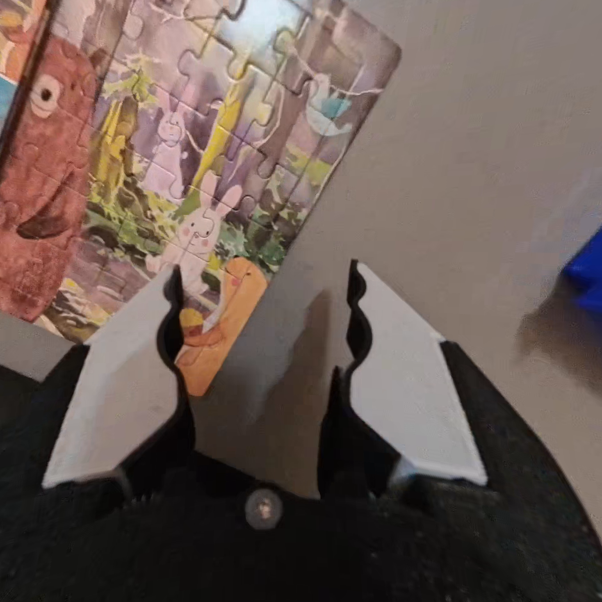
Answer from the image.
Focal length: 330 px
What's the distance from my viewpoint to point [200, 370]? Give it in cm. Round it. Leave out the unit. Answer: 19
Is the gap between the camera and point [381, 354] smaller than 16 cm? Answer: Yes.
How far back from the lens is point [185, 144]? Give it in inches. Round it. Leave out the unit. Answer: 6
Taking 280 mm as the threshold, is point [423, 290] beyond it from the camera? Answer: No.
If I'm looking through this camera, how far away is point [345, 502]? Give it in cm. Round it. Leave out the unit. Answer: 5
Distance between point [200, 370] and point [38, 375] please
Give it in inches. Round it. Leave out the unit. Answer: 4
